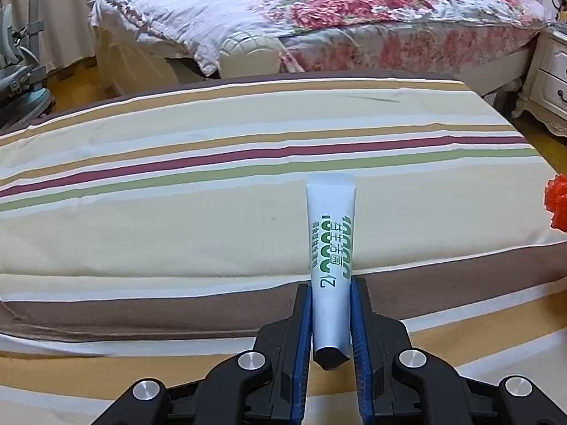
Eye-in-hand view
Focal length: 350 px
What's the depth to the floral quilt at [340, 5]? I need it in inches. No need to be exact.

The floral quilt at [340, 5] sits about 25 in away.

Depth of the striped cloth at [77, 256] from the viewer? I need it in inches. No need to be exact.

That's 7 in.

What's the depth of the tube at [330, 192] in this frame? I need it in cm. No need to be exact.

16 cm, roughly.

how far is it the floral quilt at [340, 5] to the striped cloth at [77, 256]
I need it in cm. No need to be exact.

Just about 66 cm.

